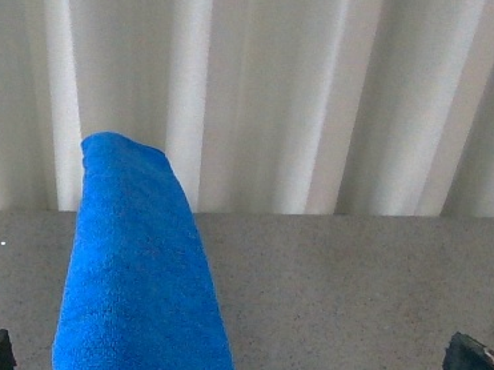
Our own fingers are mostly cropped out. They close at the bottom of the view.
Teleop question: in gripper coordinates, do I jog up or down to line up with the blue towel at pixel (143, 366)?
In the end effector's frame, the vertical direction toward the blue towel at pixel (143, 366) is down.
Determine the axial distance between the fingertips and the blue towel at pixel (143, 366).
The blue towel at pixel (143, 366) is 14.4 cm ahead.
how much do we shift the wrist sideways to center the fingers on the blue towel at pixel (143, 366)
Just about 2.6 cm to the left.
